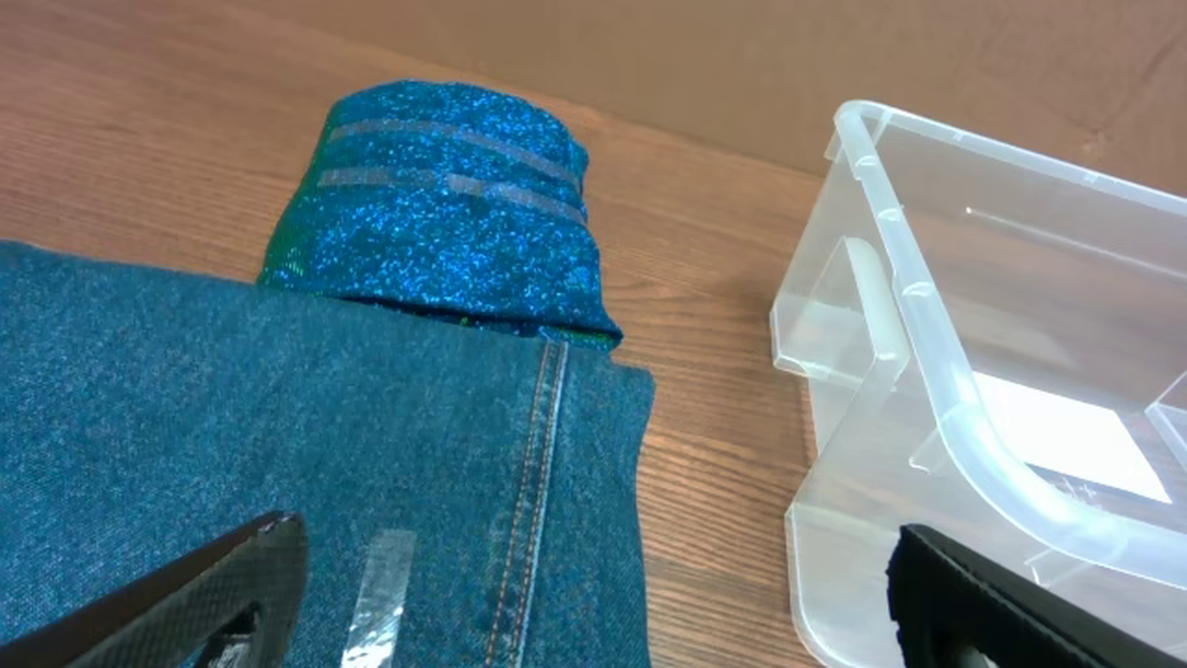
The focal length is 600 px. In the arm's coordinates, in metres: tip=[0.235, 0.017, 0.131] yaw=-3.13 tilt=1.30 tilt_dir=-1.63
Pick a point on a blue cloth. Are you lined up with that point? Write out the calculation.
Blue cloth: at (216, 399)
Going straight down, the gripper lands: below the image
Error right in the image ≈ -0.126 m
Error up in the image ≈ 0.112 m
Image right, in the arm's axes = (cos(yaw), sin(yaw)) = (cos(-3.13), sin(-3.13)) = (-1.000, -0.012)
Image up, in the arm's axes = (-sin(yaw), cos(yaw)) = (0.012, -1.000)
Move = error right × image right + error up × image up = -0.126 × (-1.000, -0.012) + 0.112 × (0.012, -1.000) = (0.127, -0.110) m
Goal = tip + move = (0.235, 0.017) + (0.127, -0.110) = (0.362, -0.093) m
Length of the move = √(0.127² + (-0.110)²) = 0.168 m
Lined up (within 0.02 m)? 0.168 ≥ 0.02, so no
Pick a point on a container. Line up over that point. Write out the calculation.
Container: at (978, 314)
Going straight down, the gripper lands: below the image
Error right in the image ≈ 0.282 m
Error up in the image ≈ 0.254 m
Image right, in the arm's axes = (cos(yaw), sin(yaw)) = (cos(-3.13), sin(-3.13)) = (-1.000, -0.012)
Image up, in the arm's axes = (-sin(yaw), cos(yaw)) = (0.012, -1.000)
Move = error right × image right + error up × image up = 0.282 × (-1.000, -0.012) + 0.254 × (0.012, -1.000) = (-0.279, -0.257) m
Goal = tip + move = (0.235, 0.017) + (-0.279, -0.257) = (-0.044, -0.240) m
Length of the move = √((-0.279)² + (-0.257)²) = 0.379 m
Lined up before moving (within 0.02 m)? 0.379 ≥ 0.02, so no
